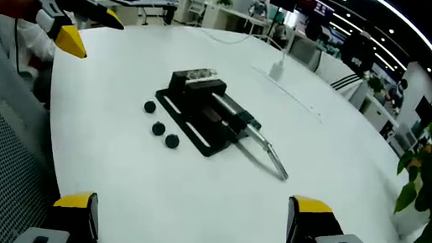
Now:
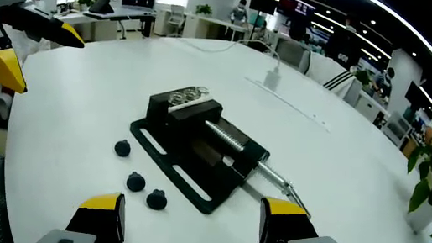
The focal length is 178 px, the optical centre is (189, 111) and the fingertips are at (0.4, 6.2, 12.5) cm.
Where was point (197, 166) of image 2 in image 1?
[203, 124]
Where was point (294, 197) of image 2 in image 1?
[272, 154]
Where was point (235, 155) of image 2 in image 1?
[231, 118]
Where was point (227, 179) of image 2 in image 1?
[223, 133]
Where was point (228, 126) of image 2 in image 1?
[230, 100]
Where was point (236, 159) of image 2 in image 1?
[231, 121]
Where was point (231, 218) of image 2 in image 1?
[223, 162]
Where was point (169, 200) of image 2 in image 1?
[180, 142]
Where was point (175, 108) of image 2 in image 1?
[191, 81]
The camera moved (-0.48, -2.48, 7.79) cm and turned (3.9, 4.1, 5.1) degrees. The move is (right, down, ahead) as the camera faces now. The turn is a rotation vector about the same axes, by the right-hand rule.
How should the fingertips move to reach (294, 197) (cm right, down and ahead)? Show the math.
Match in image 1: (272, 154)
Lens distortion: too large to triangulate
Depth by eye: about 14.9 cm
Right of the camera: about 11.1 cm
Down from the camera: about 9.0 cm
Offset = (right, down, depth) - fingertips = (11.1, 9.0, 14.9) - (0.4, 6.2, 12.5) = (10.7, 2.8, 2.4) cm
Is that point where the fingertips would close? no
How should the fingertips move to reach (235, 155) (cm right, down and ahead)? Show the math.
Match in image 1: (231, 118)
Lens distortion: too large to triangulate
Depth by eye: about 18.5 cm
Right of the camera: about 5.0 cm
Down from the camera: about 4.8 cm
Offset = (right, down, depth) - fingertips = (5.0, 4.8, 18.5) - (0.4, 6.2, 12.5) = (4.6, -1.4, 6.0) cm
Is that point where the fingertips would close? no
